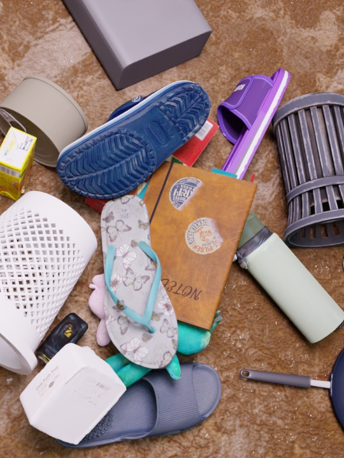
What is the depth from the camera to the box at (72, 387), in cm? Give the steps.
Edges: (101, 358), (37, 429)
Actual span across the line of sight ≈ 13.2 cm
Span in the image = √((101 - 37)² + (429 - 358)²) = 96 px
Focal length ≈ 580 px
Depth = focal length · actual span / span in the image = 580 · 13.2 / 96 = 79.8 cm
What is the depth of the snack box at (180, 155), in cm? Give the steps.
Edges: (90, 207), (219, 126)
Actual span across the line of sight ≈ 25.1 cm
Span in the image = √((219 - 90)² + (207 - 126)²) = 152 px
Depth = focal length · actual span / span in the image = 580 · 25.1 / 152 = 95.8 cm
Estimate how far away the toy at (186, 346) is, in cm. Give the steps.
Edges: (114, 370), (222, 316)
Actual span across the line of sight ≈ 17.7 cm
Span in the image = √((222 - 114)² + (370 - 316)²) = 121 px
Depth = focal length · actual span / span in the image = 580 · 17.7 / 121 = 84.8 cm
